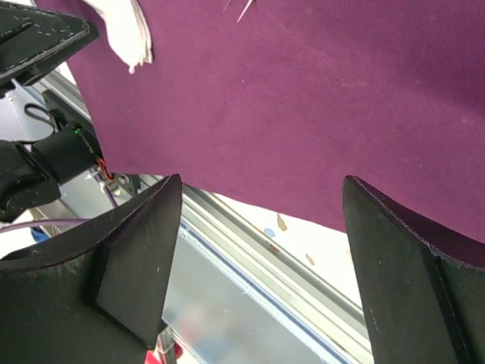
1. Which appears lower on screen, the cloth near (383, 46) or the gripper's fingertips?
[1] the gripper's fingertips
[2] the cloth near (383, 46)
1
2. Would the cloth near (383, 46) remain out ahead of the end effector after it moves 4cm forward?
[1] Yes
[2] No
1
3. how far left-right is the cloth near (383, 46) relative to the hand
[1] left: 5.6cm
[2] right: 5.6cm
2
